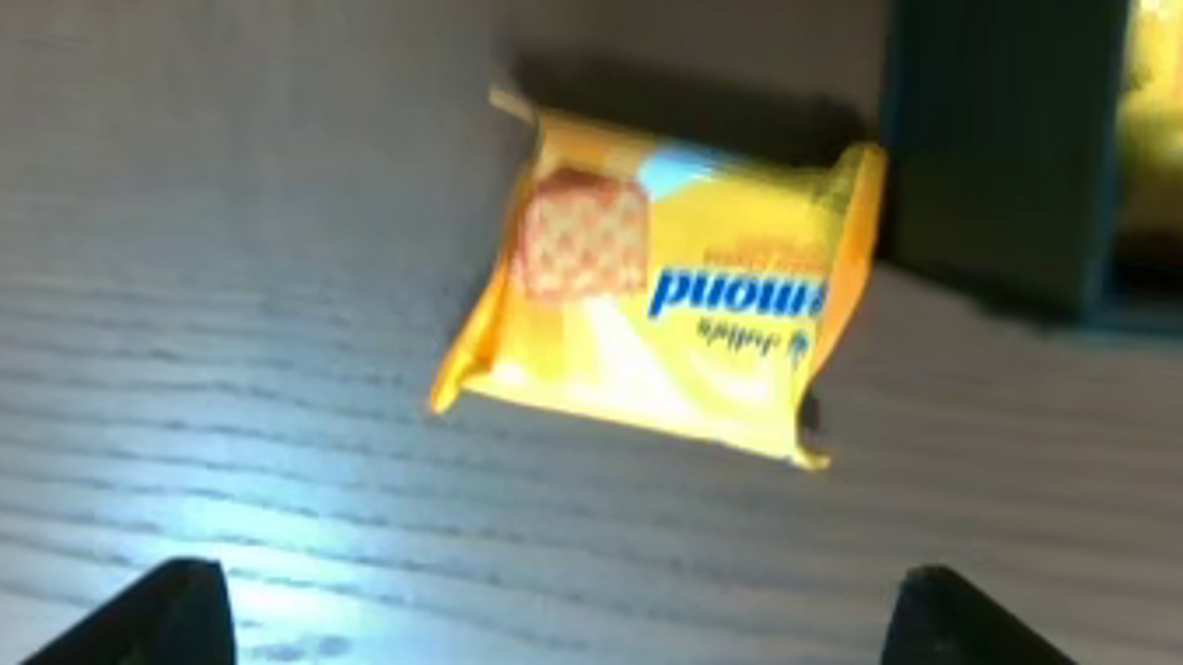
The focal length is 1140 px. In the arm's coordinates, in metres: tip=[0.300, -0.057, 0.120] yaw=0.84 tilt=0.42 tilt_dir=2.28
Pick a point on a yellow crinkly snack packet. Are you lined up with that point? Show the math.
Yellow crinkly snack packet: pixel (663, 309)
Spot straight below the gripper: (511, 385)
Error right in the picture ≈ 0.026 m
Error up in the picture ≈ 0.014 m
Picture right, in the arm's axes = (cos(yaw), sin(yaw)) = (cos(0.84), sin(0.84)) = (0.667, 0.745)
Picture up, in the arm's axes = (-sin(yaw), cos(yaw)) = (-0.745, 0.667)
Move = error right × picture right + error up × picture up = 0.026 × (0.667, 0.745) + 0.014 × (-0.745, 0.667) = (0.007, 0.029) m
Goal = tip + move = (0.300, -0.057) + (0.007, 0.029) = (0.307, -0.028) m
Length of the move = √(0.007² + 0.029²) = 0.030 m
Lined up (within 0.02 m)? 0.030 ≥ 0.02, so no
